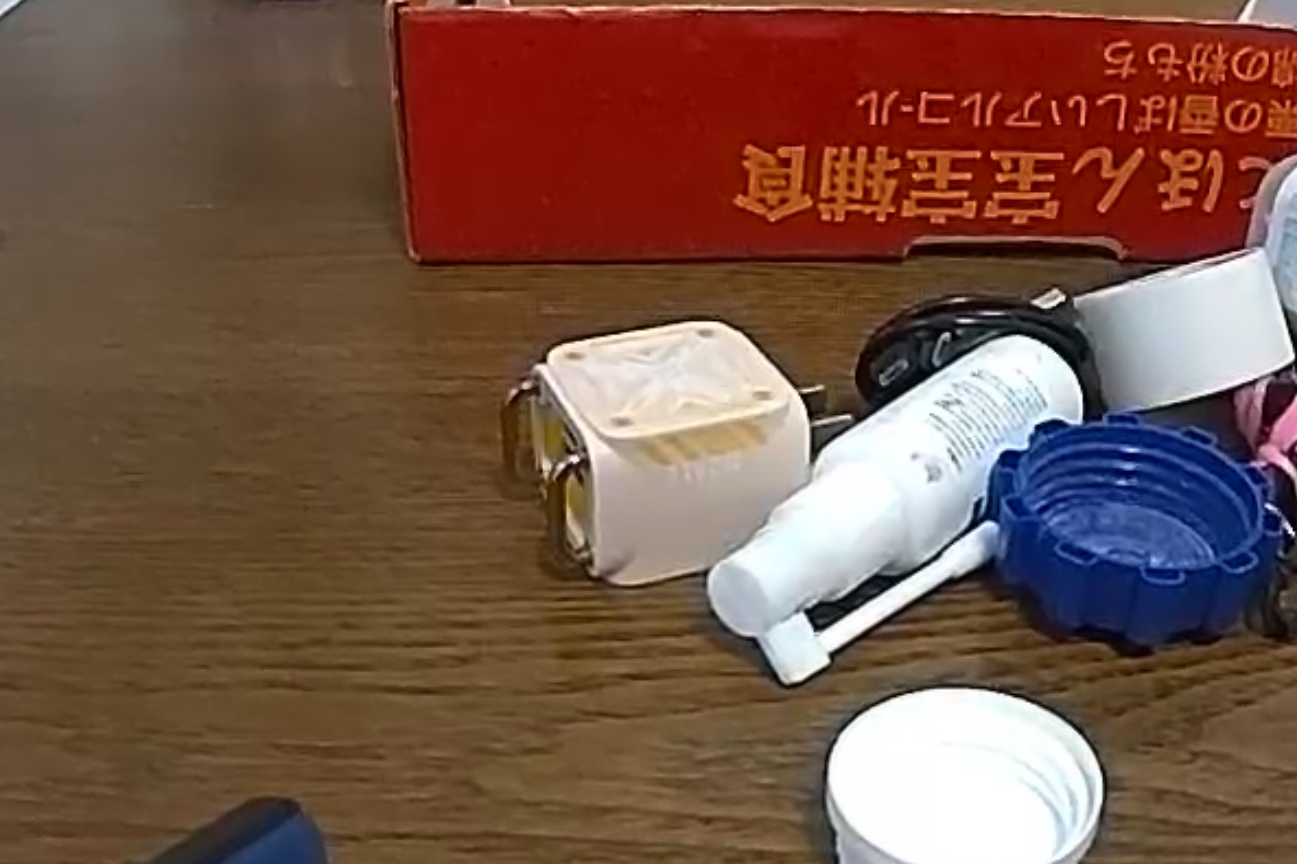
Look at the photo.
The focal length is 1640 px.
- Which way must the camera pan, right or left, for the white spray bottle seen at (895, 473) to leave the frame without ever passing the middle?
= left
- Which way, right or left in the camera's view, would the white bottle cap seen at (965, 812) move if kicked on the side turned toward the white tape roll?
= left
- If you removed whichever of the white bottle cap seen at (965, 812) or the cream charger cube seen at (665, 451) is further left in the image, which would remain?
= the white bottle cap
- Suppose a robot labels objects in order along a horizontal pass, and the white tape roll gets an earlier label than the cream charger cube seen at (665, 451). Did it start at the left or right?
= right
- Would swinging the camera right bring the blue scalloped cap seen at (1125, 528) closer to the middle of the image?
= yes
